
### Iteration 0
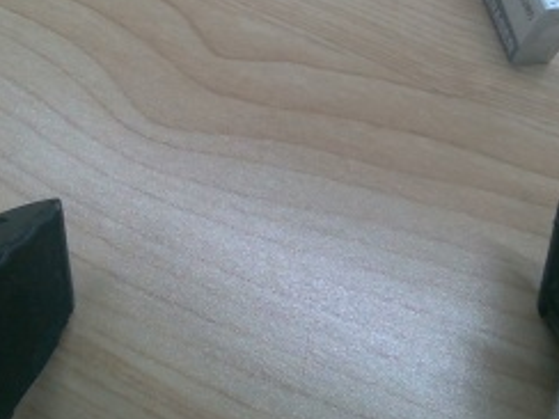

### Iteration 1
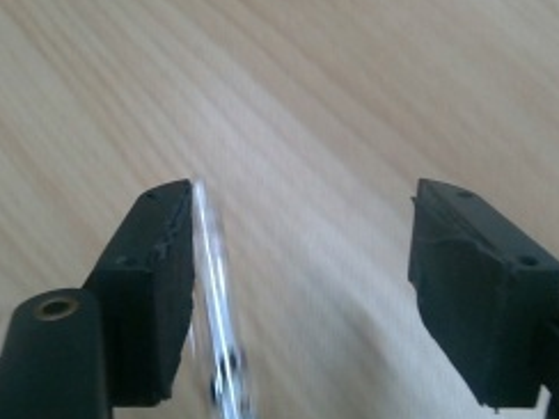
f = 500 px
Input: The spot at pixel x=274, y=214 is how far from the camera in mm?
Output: 156 millimeters
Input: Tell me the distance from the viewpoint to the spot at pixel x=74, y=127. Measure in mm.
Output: 172 millimeters
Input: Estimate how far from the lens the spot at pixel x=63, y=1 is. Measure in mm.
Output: 200 millimeters
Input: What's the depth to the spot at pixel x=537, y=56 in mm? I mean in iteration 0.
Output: 122 millimeters
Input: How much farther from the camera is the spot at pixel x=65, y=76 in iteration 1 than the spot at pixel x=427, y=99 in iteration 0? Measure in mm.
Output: 62 millimeters
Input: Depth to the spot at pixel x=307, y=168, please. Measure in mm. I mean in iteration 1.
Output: 163 millimeters
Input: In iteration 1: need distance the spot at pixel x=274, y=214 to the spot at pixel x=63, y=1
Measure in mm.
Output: 132 millimeters
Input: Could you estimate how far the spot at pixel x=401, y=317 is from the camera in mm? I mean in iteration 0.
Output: 98 millimeters
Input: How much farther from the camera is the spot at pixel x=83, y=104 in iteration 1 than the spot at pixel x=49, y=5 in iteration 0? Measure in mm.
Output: 46 millimeters
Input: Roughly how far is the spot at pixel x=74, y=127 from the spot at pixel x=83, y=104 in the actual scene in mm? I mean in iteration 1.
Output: 10 millimeters
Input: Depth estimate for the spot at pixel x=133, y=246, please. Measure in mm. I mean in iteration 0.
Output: 102 millimeters
